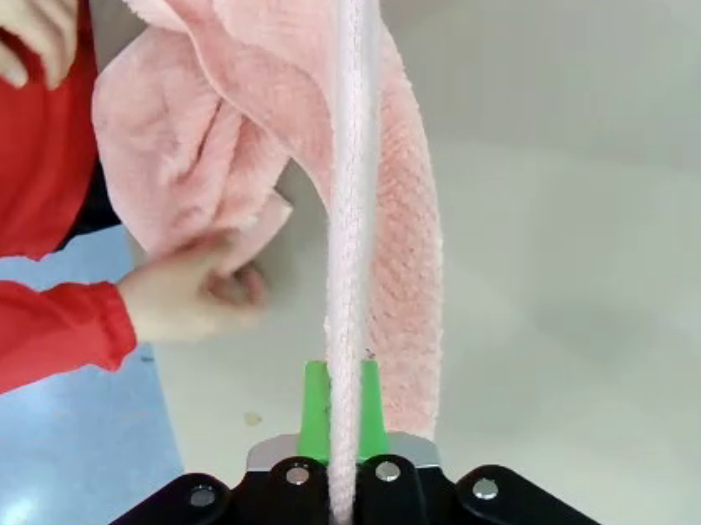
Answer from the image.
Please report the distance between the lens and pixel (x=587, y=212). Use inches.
Around 18.4 in.

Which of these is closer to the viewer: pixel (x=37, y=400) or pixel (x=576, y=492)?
Pixel (x=576, y=492).

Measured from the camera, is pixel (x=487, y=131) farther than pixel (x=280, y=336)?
No.

